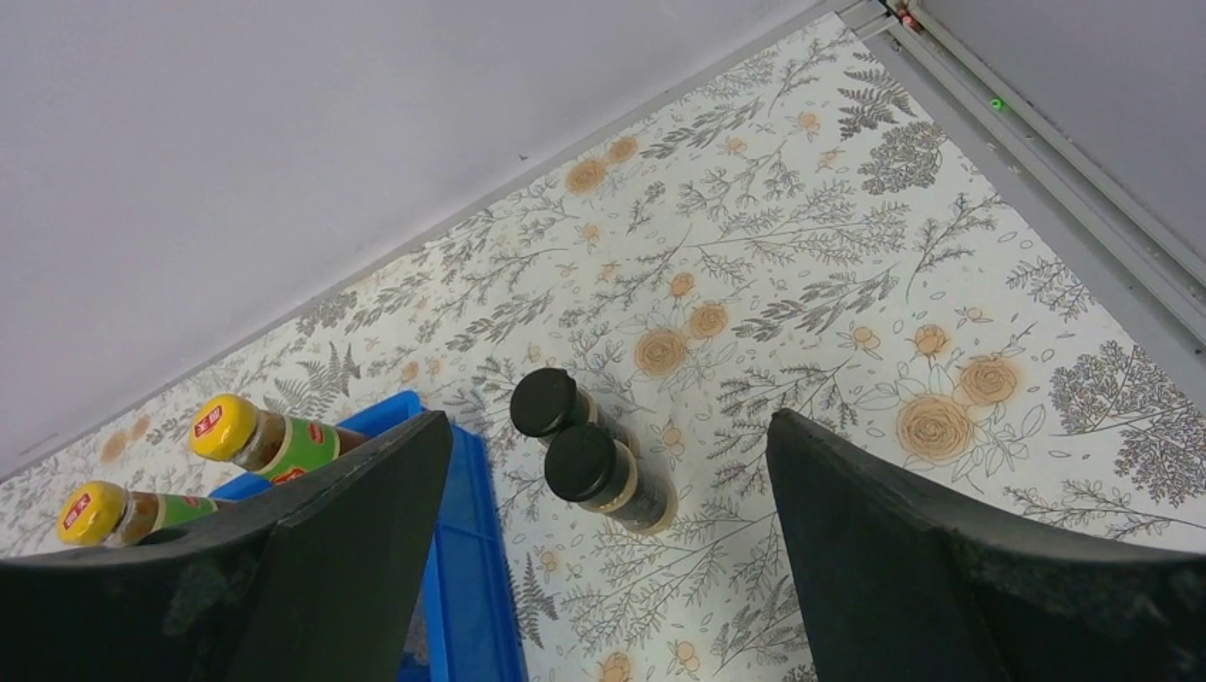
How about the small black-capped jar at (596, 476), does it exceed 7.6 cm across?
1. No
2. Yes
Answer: 1
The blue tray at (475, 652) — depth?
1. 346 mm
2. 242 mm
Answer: 1
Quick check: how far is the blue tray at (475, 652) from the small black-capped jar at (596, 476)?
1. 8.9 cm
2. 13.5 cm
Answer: 2
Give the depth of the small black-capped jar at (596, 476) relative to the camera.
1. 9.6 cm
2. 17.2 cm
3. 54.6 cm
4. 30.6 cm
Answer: 4
